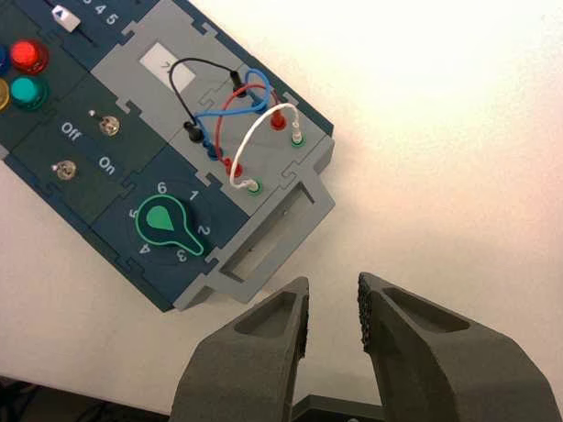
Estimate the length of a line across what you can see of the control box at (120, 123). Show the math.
Actual span ~ 21.7 cm
Opposite edges: (47, 202), (213, 23)
Span in the image = sqrt((213 - 47)**2 + (202 - 23)**2) = 244 px
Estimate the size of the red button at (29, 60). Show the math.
Actual span ~ 2.9 cm
Opposite edges: (29, 39), (29, 73)
Span in the image = 73 - 39 = 34 px
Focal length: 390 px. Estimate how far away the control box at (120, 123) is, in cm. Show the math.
Distance from the camera = focal length * actual span / span in the image = 390 * 21.7 / 244 = 34.7 cm
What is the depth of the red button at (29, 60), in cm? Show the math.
Distance from the camera = focal length * actual span / span in the image = 390 * 2.9 / 34 = 33.3 cm
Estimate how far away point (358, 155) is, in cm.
42.8
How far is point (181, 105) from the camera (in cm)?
34.6
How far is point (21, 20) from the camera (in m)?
0.353
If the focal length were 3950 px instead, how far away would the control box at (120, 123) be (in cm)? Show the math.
Distance from the camera = focal length * actual span / span in the image = 3950 * 21.7 / 244 = 351.3 cm
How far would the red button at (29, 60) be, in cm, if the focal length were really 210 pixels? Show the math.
Distance from the camera = focal length * actual span / span in the image = 210 * 2.9 / 34 = 17.9 cm
